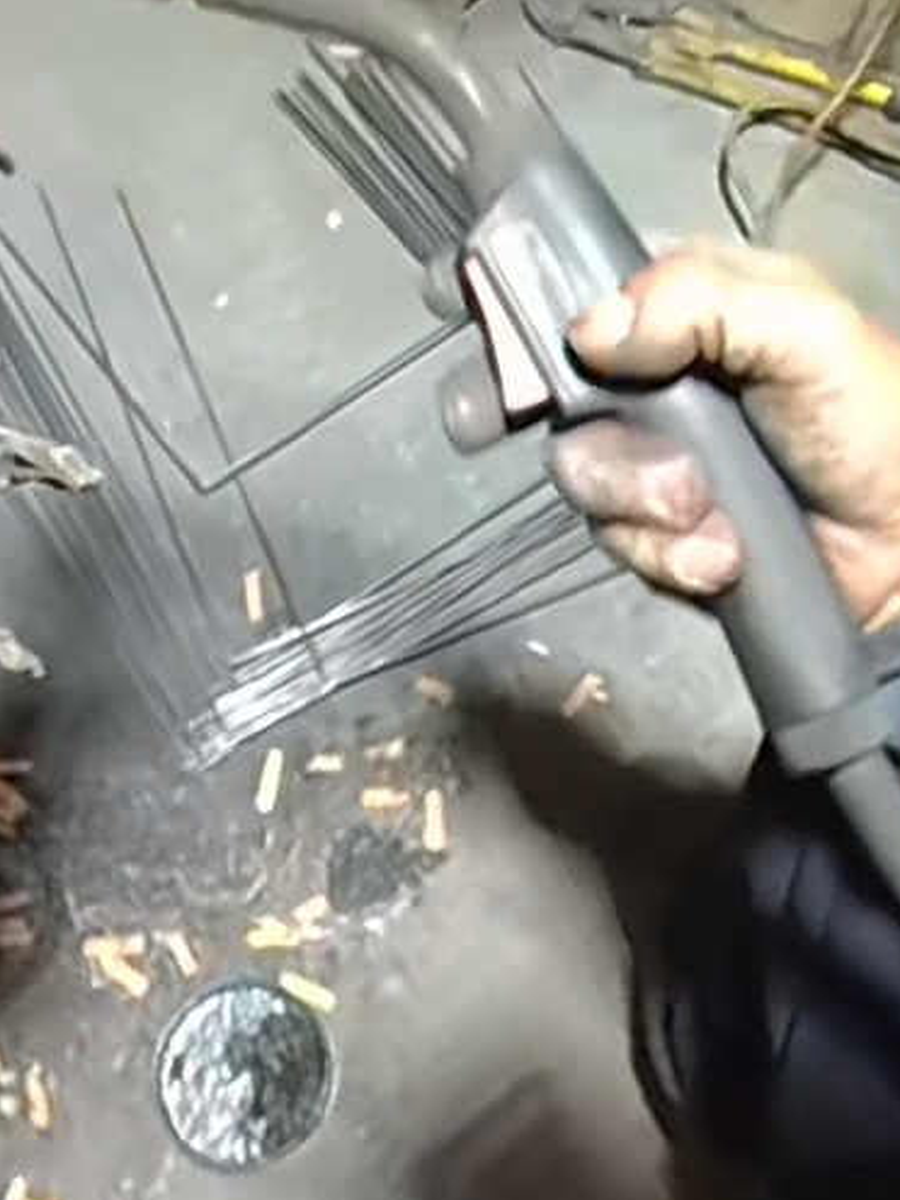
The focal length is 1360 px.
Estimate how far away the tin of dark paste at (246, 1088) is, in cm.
77.6
